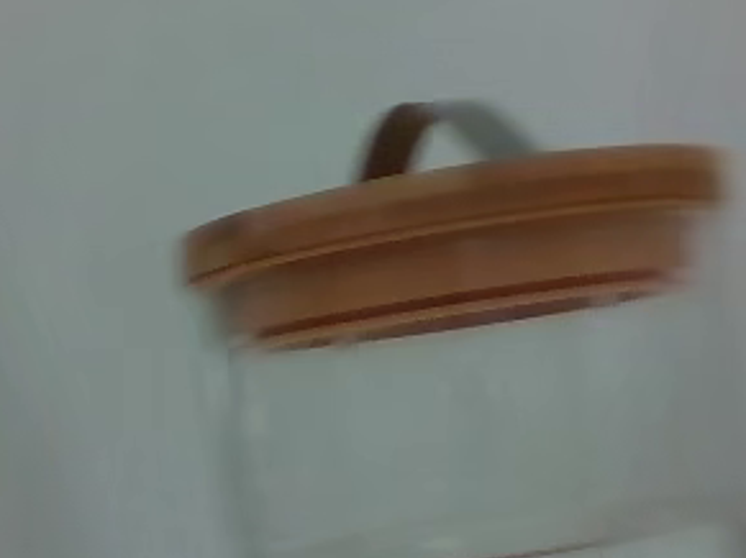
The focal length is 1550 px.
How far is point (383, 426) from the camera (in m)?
0.39
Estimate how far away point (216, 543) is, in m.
0.87
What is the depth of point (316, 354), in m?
0.40
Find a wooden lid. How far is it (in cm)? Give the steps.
Pixel: (403, 249)
Edge pixels: (185, 250), (720, 175)
Apparent span = √((720 - 185)² + (250 - 175)²) = 540 px
Actual span ≈ 14.2 cm
Depth = focal length · actual span / apparent span = 1550 · 14.2 / 540 = 40.8 cm
